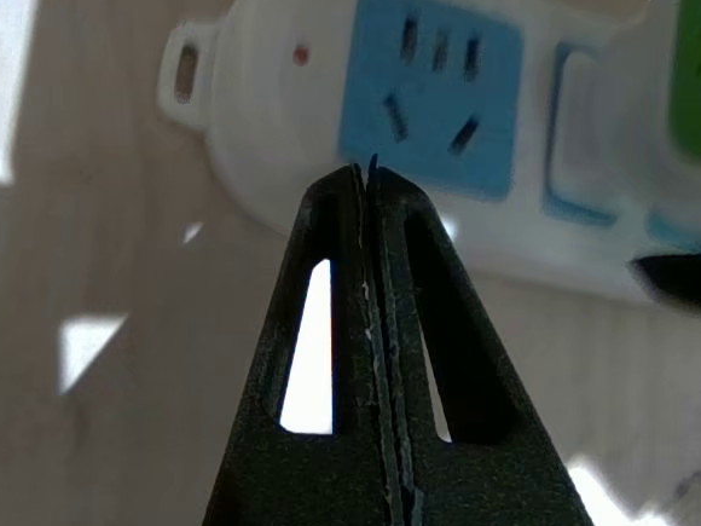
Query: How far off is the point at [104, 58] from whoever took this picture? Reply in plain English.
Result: 154 mm, roughly.
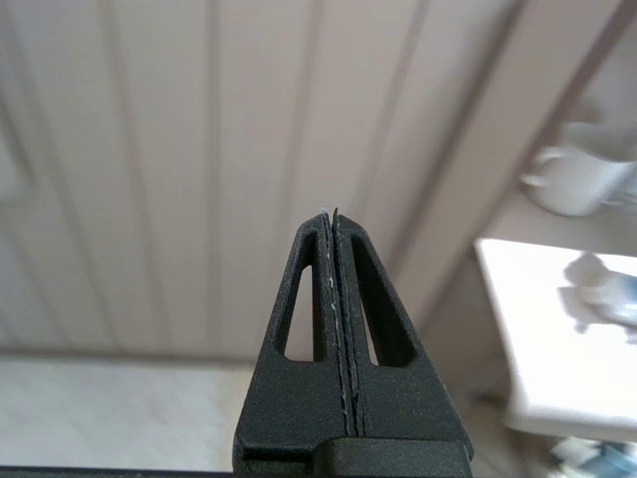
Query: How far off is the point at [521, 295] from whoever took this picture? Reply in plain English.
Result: 493 mm, roughly.
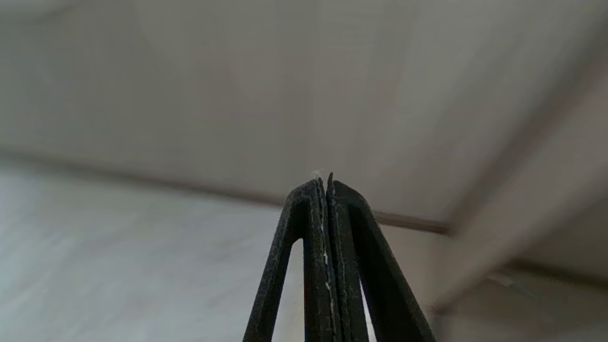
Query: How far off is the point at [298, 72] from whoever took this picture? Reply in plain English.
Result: 726 mm, roughly.
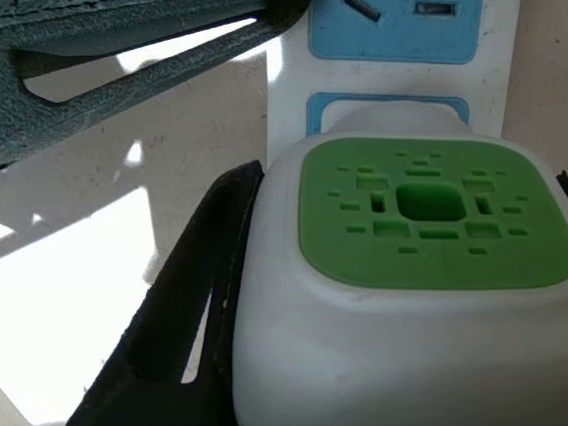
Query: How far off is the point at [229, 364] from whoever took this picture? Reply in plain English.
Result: 80 mm, roughly.
